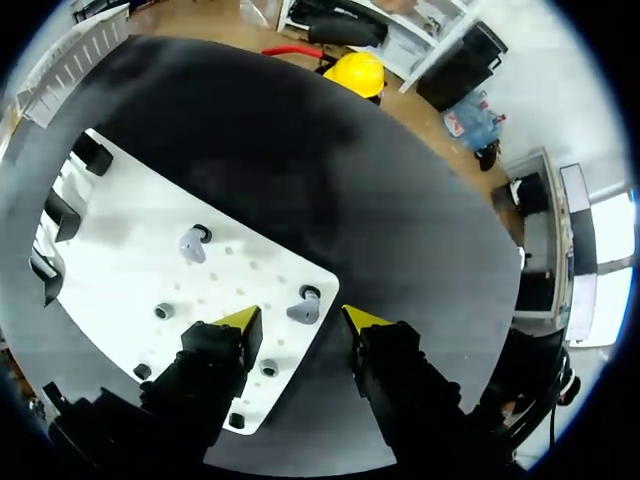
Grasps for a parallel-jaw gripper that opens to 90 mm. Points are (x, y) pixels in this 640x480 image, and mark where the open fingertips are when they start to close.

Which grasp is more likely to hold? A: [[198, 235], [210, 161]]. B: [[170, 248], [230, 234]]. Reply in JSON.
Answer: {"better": "B", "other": "finger_hits_object"}

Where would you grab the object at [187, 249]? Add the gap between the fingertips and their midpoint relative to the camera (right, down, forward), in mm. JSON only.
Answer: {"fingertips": [[177, 245], [226, 241]], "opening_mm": 34, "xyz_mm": [-67, 6, 121]}

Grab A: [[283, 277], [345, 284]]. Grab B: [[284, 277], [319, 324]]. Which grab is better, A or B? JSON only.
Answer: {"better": "B", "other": "slips"}

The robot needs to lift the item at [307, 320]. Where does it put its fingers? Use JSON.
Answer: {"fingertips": [[289, 278], [317, 325]]}

